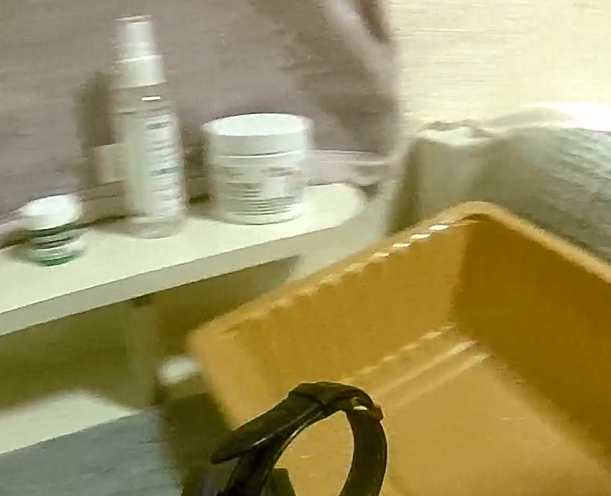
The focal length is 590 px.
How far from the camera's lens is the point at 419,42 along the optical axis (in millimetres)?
483

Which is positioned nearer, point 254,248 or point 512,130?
point 254,248

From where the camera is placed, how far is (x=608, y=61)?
0.623 meters

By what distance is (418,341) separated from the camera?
0.369 m

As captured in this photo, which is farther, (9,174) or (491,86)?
(491,86)

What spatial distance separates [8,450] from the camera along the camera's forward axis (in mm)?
300

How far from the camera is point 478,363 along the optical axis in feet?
1.125

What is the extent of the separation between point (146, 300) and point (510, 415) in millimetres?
211

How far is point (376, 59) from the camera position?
40.7 cm

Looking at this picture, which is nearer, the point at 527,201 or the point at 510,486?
the point at 510,486

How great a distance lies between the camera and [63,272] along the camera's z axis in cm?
29.7

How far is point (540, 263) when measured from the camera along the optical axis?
1.051 ft

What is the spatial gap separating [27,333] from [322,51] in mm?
277

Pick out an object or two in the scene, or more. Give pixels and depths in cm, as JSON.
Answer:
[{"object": "black looped watch strap", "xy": [321, 460], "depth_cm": 28.9}, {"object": "tray", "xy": [455, 342], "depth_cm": 36.3}]

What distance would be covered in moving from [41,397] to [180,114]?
204 mm

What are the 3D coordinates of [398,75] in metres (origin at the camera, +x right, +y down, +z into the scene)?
(0.071, -0.131, 0.426)

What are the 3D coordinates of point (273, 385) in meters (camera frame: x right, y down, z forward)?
(-0.018, 0.078, 0.327)

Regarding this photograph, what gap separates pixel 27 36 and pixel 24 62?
1.5 cm
